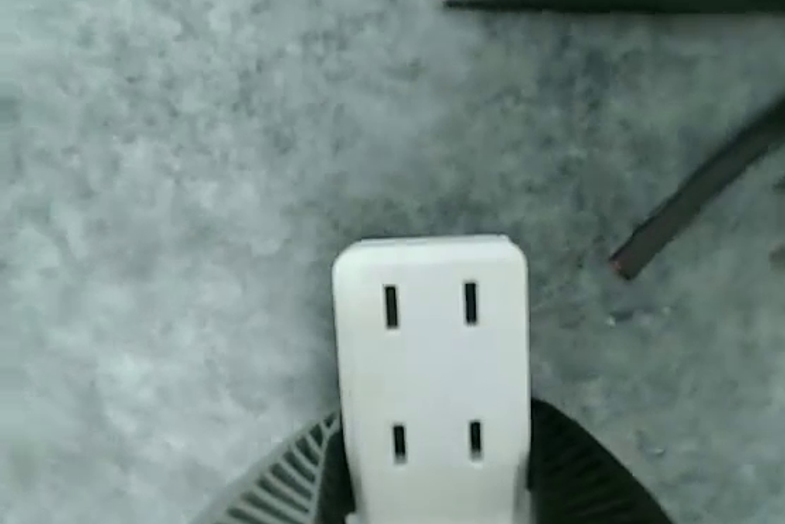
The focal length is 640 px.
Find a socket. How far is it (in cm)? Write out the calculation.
Position in the image: (432, 349)
Edges: (340, 393), (529, 386)
Size in the image = √((529 − 340)² + (393 − 386)²) = 189 px
Actual size ≈ 2.8 cm
Depth = focal length × actual size / size in the image = 640 × 2.8 / 189 = 9.5 cm
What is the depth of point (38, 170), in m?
0.101
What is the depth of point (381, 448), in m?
0.098
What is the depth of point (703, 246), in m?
0.102
